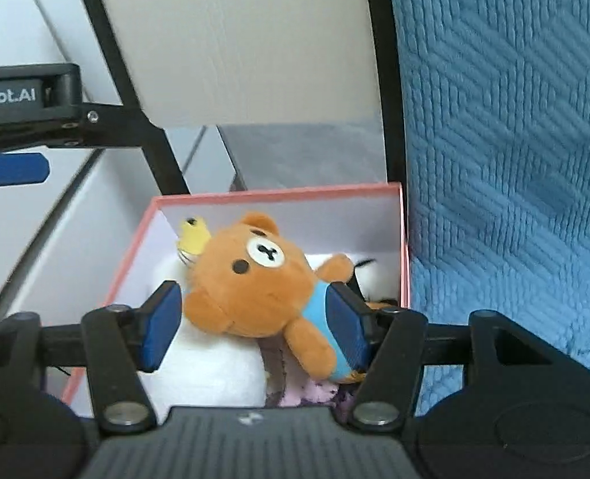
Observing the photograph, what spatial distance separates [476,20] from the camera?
0.865ft

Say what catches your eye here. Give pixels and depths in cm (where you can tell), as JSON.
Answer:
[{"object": "blue quilted cushion", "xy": [532, 65], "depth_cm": 28.1}, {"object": "white plush", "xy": [211, 368]}, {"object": "pink-rimmed box", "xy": [286, 193]}, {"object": "brown teddy bear", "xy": [254, 279]}, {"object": "yellow tag", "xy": [194, 236]}]

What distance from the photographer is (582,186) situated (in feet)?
1.179

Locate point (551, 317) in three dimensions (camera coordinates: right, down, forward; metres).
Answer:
(0.291, 0.094, 0.412)

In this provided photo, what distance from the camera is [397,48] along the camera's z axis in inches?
12.09

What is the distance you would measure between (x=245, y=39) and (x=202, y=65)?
51 mm

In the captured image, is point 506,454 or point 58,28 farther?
point 58,28

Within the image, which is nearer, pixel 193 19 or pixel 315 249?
pixel 193 19

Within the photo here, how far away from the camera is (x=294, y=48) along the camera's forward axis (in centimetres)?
33.3

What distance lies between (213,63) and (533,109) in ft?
0.947

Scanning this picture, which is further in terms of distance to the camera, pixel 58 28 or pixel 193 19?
pixel 58 28

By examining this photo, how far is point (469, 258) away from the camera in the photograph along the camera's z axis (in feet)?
1.397

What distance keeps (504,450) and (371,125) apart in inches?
13.97

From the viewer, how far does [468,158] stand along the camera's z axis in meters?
0.347

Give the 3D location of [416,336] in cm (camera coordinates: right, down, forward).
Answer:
(2.6, 2.1, 8.6)

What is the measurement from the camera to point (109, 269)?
26.43 inches

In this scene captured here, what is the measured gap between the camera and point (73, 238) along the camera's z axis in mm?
593

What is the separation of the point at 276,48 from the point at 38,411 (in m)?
0.342
